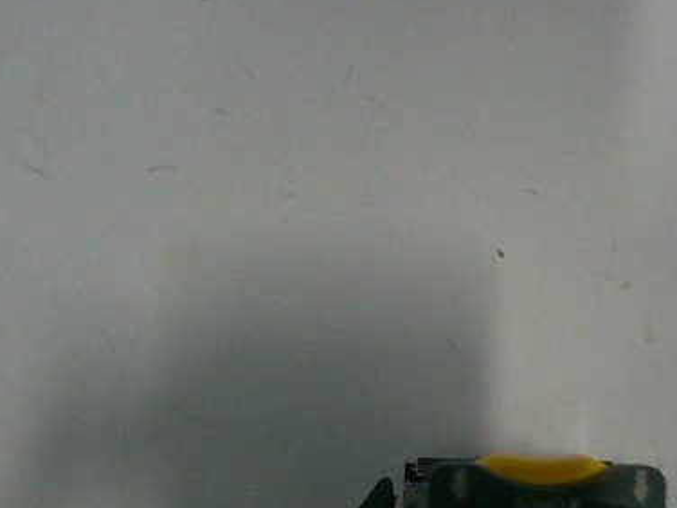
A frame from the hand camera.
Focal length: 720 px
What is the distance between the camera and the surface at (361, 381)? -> 10.6 centimetres.
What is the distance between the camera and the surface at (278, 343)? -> 10.8 centimetres.
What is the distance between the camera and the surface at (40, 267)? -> 11.3 centimetres.
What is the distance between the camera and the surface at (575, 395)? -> 10.2 centimetres.
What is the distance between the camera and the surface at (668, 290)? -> 10.4 centimetres.
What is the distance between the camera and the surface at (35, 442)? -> 11.0 centimetres.
